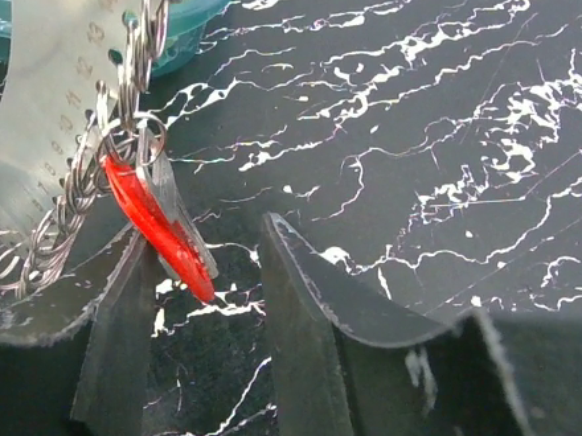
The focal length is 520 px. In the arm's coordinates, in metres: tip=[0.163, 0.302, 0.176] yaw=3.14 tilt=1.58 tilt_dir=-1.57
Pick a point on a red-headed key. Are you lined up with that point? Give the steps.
Red-headed key: at (163, 218)
Where the gripper would land if it went straight down: (186, 393)
Error right in the image ≈ -0.012 m
Error up in the image ≈ -0.009 m, ignoring height (the point only appears above the landing spot because of the viewpoint)
Image right, in the arm's axes = (cos(yaw), sin(yaw)) = (cos(3.14), sin(3.14)) = (-1.000, 0.002)
Image up, in the arm's axes = (-sin(yaw), cos(yaw)) = (-0.002, -1.000)
Move = error right × image right + error up × image up = -0.012 × (-1.000, 0.002) + (-0.009) × (-0.002, -1.000) = (0.012, 0.009) m
Goal = tip + move = (0.163, 0.302) + (0.012, 0.009) = (0.175, 0.311) m
Distance to move = √(0.012² + 0.009²) = 0.015 m
Lined up (within 0.02 m)? 0.015 < 0.02, so yes
